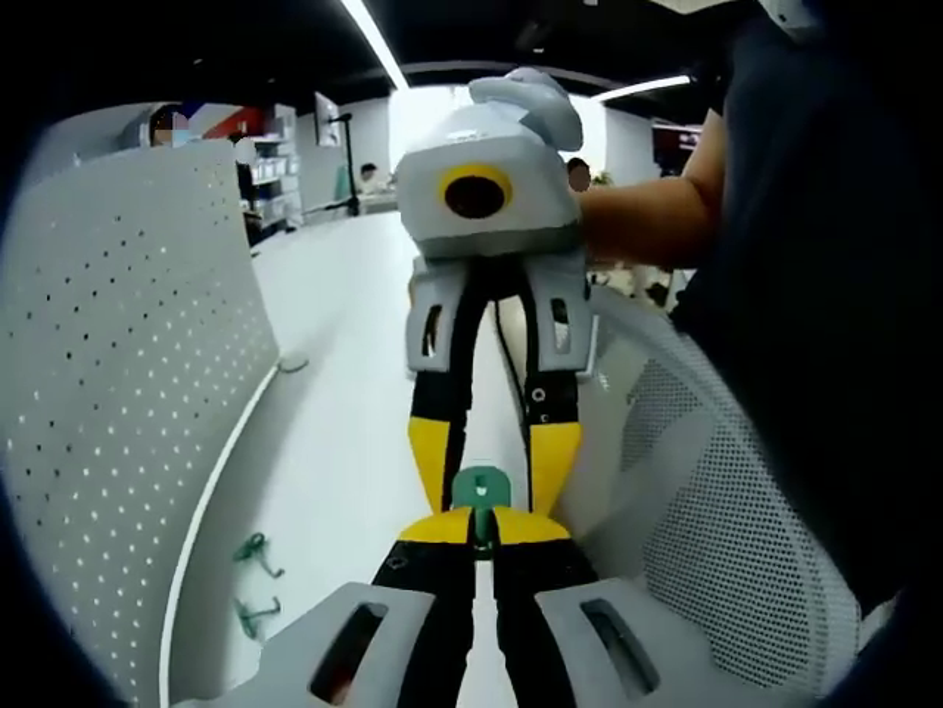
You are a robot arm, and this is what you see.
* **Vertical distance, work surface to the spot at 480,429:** 0.00 meters
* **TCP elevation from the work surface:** 0.15 meters
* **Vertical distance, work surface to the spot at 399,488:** 0.00 meters
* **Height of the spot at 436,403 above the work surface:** 0.17 meters
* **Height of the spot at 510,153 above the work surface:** 0.27 meters
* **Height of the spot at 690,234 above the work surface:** 0.23 meters
